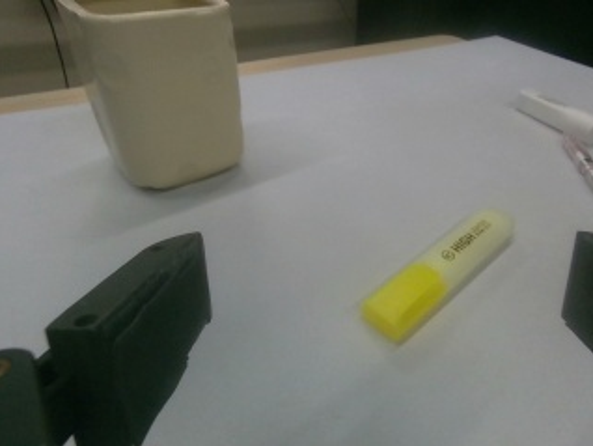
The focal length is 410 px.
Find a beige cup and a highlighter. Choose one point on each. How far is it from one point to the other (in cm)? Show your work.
Beige cup: pixel (153, 45), depth: about 21.3 cm
Highlighter: pixel (416, 292), depth: about 19.4 cm
Offset across the image: about 18.7 cm
Depth offset = 21.3 - 19.4 = 1.9 cm
Distance = sqrt(offset across the image^2 + depth offset^2) = sqrt(18.7^2 + 1.9^2) = 18.8 cm
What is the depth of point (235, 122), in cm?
27.1
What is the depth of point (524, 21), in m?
0.773
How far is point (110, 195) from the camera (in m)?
0.261
